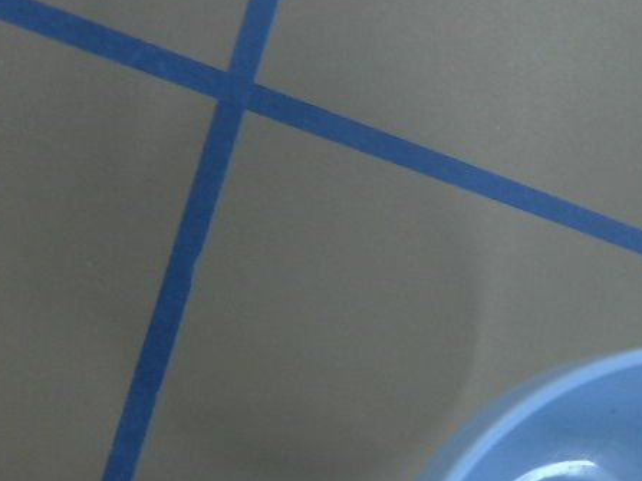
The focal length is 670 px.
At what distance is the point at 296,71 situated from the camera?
0.25 m

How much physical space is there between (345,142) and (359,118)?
0.01m

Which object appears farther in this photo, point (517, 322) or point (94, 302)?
point (517, 322)

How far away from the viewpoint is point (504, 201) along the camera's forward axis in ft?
0.88

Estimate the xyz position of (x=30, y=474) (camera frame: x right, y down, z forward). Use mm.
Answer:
(-99, 80, 223)

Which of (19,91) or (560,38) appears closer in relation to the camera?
(19,91)

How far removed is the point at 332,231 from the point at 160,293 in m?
0.07

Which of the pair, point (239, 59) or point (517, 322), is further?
point (517, 322)

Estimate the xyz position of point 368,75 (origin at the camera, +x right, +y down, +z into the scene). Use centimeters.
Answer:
(1.8, -6.2, 25.4)

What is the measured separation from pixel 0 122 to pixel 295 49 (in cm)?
10.3

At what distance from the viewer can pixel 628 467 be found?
199 millimetres

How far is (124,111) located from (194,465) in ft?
0.42

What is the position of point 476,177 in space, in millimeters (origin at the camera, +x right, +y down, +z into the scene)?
(61, -25, 265)

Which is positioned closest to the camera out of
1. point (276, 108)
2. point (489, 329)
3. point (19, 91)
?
point (19, 91)

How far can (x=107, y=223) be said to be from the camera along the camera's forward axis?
0.23 m

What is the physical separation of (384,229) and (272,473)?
0.10 m

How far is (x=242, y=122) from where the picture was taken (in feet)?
0.79

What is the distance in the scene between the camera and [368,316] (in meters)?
0.25

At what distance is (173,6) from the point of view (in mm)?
236

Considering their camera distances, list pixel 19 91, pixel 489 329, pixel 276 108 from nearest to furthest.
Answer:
1. pixel 19 91
2. pixel 276 108
3. pixel 489 329

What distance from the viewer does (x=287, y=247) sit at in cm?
24.6

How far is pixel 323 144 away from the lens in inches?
9.82

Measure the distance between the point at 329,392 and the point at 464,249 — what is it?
0.255ft
